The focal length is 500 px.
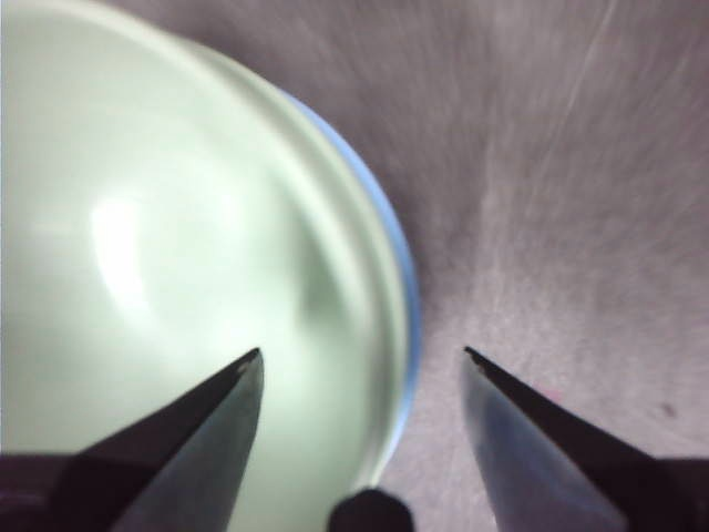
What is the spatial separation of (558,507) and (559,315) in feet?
0.299

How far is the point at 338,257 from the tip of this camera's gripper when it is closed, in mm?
29

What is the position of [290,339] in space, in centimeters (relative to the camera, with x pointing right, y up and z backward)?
(-2.7, -2.8, -18.4)

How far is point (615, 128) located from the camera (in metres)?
0.156

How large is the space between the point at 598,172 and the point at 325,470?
126mm

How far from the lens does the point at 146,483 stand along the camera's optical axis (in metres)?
0.073

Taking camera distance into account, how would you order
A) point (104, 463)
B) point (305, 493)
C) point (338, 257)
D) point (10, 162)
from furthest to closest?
1. point (10, 162)
2. point (305, 493)
3. point (338, 257)
4. point (104, 463)

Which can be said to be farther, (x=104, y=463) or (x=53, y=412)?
(x=53, y=412)

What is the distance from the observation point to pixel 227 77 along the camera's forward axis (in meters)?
0.130

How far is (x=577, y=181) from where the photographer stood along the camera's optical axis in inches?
6.29

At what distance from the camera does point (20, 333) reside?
19.3cm

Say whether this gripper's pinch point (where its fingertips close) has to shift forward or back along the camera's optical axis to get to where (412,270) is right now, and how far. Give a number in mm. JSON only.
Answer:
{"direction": "forward", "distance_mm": 42}

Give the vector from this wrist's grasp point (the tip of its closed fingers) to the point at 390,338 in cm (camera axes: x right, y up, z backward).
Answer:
(0.8, 0.6, -0.3)

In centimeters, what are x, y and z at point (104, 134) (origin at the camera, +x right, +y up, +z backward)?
(-8.9, 4.5, -17.3)

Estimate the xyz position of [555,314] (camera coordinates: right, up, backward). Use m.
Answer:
(0.063, -0.016, -0.165)

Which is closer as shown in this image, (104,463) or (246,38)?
(104,463)

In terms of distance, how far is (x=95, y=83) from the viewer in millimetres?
156

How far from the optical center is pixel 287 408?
0.177 meters

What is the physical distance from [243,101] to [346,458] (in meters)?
0.104

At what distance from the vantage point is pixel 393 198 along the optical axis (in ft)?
0.577

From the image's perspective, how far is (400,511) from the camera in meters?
0.064

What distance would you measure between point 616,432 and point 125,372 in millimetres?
180

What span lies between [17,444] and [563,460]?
0.191 m

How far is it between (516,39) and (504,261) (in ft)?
0.233

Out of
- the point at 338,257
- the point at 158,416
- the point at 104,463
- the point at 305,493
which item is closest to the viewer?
the point at 104,463

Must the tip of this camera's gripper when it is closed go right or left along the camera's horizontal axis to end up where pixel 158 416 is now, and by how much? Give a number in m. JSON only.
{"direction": "left", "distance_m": 0.037}

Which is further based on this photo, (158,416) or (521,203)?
(521,203)
